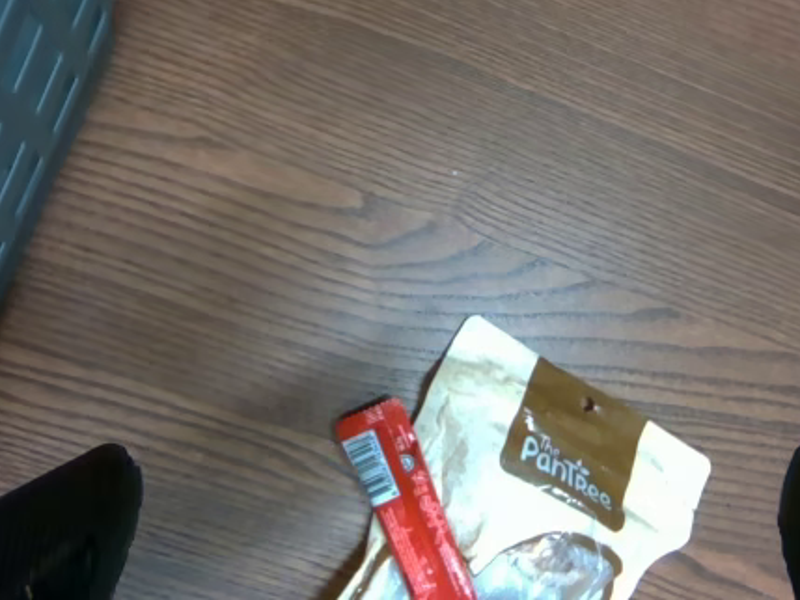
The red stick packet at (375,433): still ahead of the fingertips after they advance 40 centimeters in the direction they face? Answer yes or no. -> No
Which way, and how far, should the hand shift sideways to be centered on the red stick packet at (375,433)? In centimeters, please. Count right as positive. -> -3.5
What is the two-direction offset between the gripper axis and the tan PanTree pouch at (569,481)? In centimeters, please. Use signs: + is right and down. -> 5.7, 14.6
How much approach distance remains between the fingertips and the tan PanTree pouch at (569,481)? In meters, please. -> 0.143
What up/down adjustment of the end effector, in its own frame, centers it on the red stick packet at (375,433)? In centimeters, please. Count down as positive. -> 12.2
